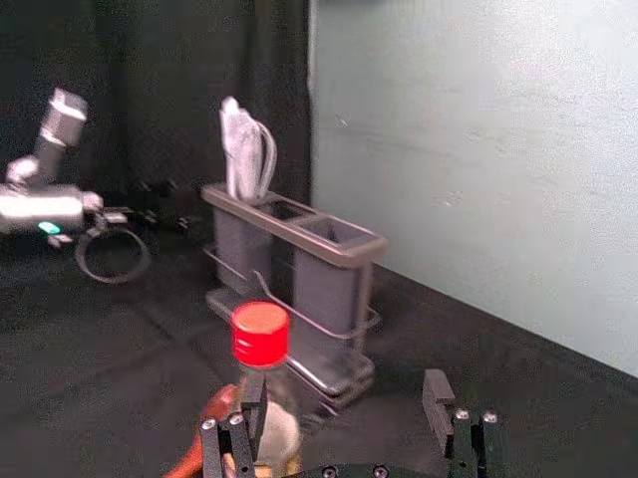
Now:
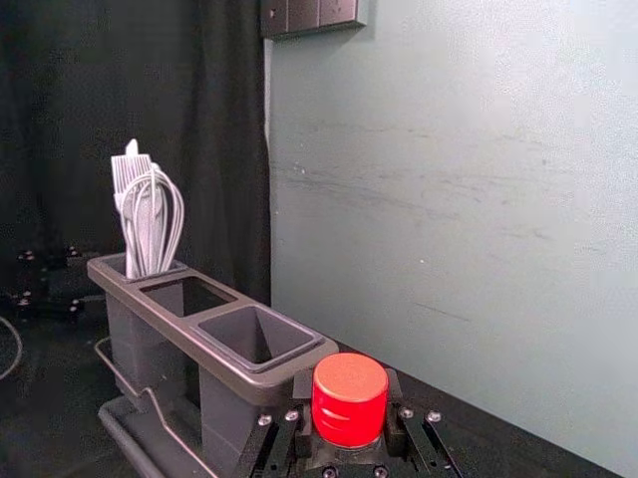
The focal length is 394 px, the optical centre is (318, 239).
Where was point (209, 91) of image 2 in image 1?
[261, 47]
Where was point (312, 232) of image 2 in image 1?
[350, 177]
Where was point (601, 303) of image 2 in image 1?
[599, 239]
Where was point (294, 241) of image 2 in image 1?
[333, 185]
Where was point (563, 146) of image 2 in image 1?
[578, 102]
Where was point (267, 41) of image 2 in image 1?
[313, 0]
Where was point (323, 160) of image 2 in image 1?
[362, 112]
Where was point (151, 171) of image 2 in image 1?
[251, 123]
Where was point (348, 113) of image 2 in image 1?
[387, 68]
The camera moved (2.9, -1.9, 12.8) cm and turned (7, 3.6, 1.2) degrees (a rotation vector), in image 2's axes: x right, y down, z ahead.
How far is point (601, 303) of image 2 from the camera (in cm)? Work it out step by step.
Same point in image 1: (599, 239)
Lens distortion: small
With the camera's turn undone = (599, 239) rotated by (-7, -3.6, -1.2) degrees = (565, 281)
Parallax in x = 565 − 601 = -36 px
Pixels from centre = 565 − 318 = 247 px
Depth = (focal length × move right − pixels from centre × move ahead) ÷ parallax = (394 × 2.9 − 247 × 12.8) ÷ (-36) = (1142.6 − 3161.6) ÷ (-36) = -2019 ÷ (-36) = 56.1 cm
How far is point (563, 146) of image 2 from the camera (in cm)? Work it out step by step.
Same point in image 1: (578, 102)
Lens distortion: small
With the camera's turn undone = (578, 102) rotated by (-7, -3.6, -1.2) degrees = (534, 153)
Parallax in x = 534 − 563 = -29 px
Pixels from centre = 534 − 318 = 216 px
Depth = (focal length × move right − pixels from centre × move ahead) ÷ parallax = (394 × 2.9 − 216 × 12.8) ÷ (-29) = (1142.6 − 2764.8) ÷ (-29) = -1622.2 ÷ (-29) = 55.9 cm
